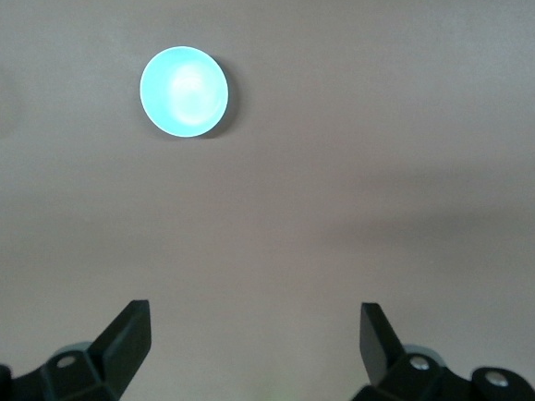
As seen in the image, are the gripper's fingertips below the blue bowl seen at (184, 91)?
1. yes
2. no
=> 1
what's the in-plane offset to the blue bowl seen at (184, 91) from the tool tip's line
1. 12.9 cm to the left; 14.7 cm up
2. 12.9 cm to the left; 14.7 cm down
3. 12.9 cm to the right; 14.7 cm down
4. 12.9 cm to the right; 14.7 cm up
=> 1
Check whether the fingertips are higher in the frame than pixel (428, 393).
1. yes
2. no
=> 1
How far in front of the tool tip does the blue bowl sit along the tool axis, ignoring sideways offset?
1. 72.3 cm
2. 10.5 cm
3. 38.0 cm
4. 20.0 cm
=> 3
